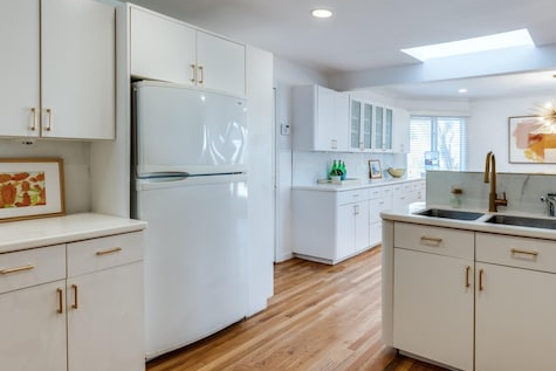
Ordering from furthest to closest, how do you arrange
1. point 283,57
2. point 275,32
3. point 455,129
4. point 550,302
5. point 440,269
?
point 455,129 → point 283,57 → point 275,32 → point 440,269 → point 550,302

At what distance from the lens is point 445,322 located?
2.18 m

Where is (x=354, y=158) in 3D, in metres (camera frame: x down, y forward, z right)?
(-0.42, 5.68, 1.17)

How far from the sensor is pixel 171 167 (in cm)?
233

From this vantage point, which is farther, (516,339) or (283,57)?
(283,57)

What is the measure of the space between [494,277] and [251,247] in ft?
5.59

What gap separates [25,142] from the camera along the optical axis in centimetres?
224

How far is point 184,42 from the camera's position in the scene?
2401 millimetres

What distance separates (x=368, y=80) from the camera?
4.72 meters

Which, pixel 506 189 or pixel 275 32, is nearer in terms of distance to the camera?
pixel 506 189

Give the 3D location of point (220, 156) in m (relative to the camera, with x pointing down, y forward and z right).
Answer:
(-0.21, 2.61, -0.39)

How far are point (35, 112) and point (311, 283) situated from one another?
271cm

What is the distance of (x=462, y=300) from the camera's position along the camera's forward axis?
6.93ft

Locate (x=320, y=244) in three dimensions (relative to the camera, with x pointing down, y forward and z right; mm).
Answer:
(670, 4388, 496)

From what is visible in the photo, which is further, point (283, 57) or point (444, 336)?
point (283, 57)

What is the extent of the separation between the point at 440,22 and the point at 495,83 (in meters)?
3.07

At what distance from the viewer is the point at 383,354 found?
8.05 ft

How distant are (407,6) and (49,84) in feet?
7.87

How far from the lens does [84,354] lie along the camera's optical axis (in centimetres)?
195

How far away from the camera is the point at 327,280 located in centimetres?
384

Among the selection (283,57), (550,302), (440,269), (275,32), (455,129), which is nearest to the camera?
(550,302)

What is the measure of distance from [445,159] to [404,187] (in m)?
1.89

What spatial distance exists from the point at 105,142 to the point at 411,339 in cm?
222
